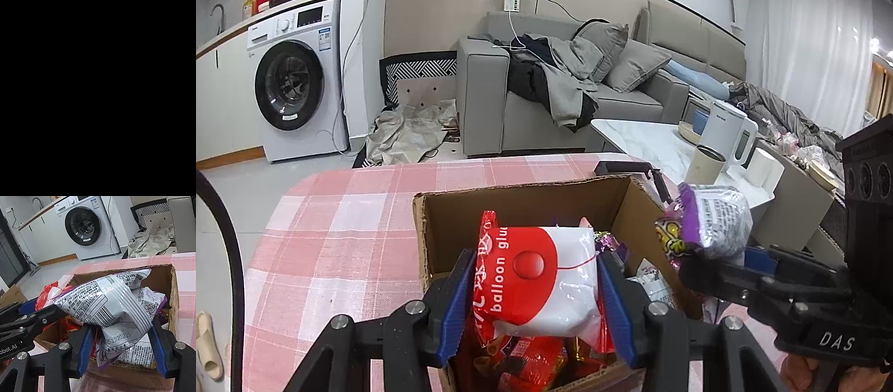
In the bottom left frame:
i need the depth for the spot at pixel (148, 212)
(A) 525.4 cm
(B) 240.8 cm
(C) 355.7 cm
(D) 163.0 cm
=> (D)
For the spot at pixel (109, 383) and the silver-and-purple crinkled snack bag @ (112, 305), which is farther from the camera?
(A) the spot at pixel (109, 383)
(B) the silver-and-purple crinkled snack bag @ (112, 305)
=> (A)
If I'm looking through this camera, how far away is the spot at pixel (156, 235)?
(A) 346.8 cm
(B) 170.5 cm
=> (B)
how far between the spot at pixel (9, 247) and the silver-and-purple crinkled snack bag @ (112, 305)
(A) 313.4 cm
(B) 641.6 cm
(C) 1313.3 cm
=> (A)
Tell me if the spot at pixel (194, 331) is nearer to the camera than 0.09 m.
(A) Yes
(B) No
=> (B)
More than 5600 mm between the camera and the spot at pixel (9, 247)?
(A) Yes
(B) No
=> (B)
